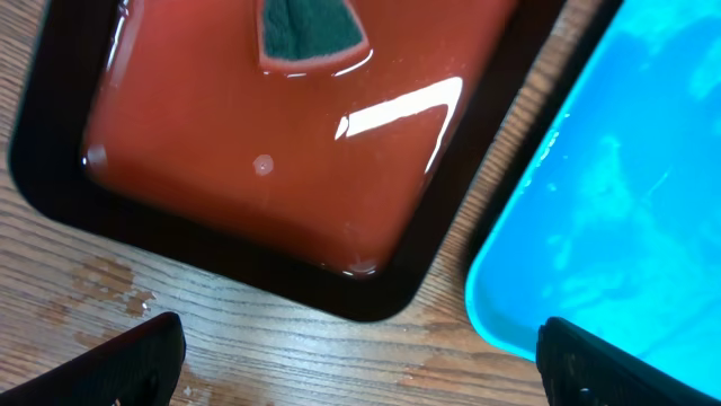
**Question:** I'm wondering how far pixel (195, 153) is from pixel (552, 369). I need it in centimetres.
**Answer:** about 17.7cm

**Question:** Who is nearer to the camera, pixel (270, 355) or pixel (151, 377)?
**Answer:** pixel (151, 377)

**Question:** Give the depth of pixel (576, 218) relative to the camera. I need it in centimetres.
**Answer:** about 22.7cm

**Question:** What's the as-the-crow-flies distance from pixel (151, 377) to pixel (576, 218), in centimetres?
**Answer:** about 23.4cm

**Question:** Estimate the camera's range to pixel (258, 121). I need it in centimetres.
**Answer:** about 18.8cm

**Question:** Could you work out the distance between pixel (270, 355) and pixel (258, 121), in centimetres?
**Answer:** about 14.4cm

